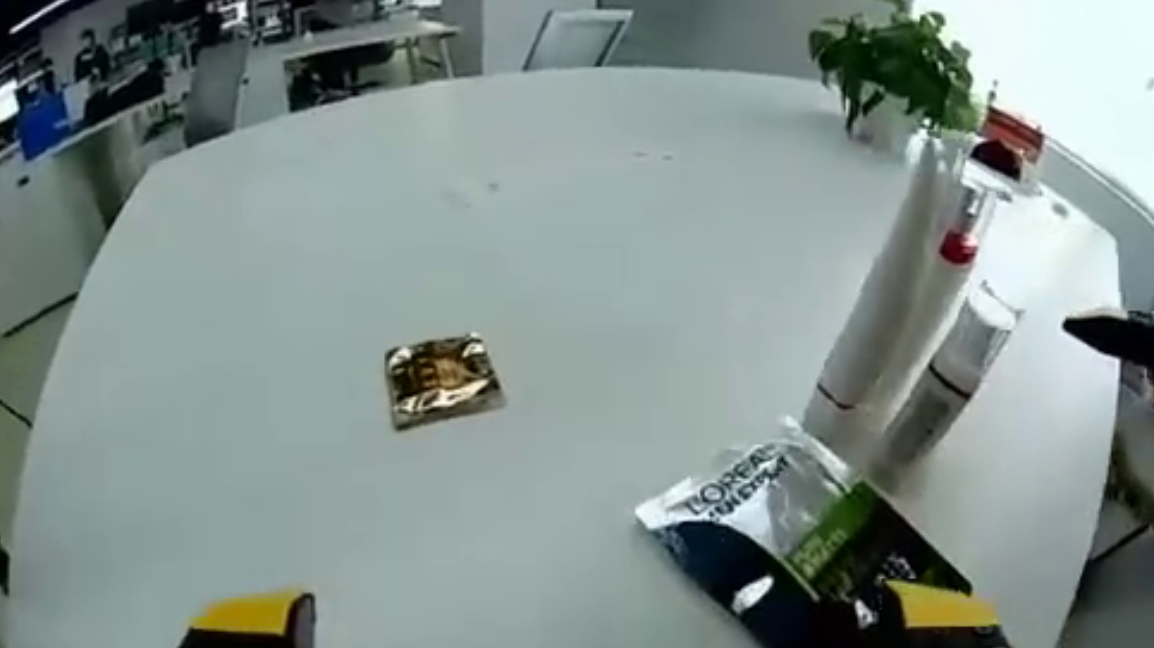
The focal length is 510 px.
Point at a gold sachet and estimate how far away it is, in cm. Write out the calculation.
Location: (443, 378)
Edges: (387, 391), (491, 365)
Span in pixels = sqrt((491 - 387)^2 + (391 - 365)^2) = 107 px
Real span ≈ 6.6 cm
Distance from the camera = focal length * real span / span in pixels = 510 * 6.6 / 107 = 31.5 cm
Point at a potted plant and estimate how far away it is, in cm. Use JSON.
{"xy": [899, 53], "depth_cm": 67.3}
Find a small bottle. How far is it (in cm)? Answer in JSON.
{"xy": [949, 376], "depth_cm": 19.7}
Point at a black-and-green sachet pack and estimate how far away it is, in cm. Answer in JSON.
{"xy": [799, 555], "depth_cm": 21.7}
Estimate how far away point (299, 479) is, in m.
0.234
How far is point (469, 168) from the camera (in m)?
0.530
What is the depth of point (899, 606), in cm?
8.2
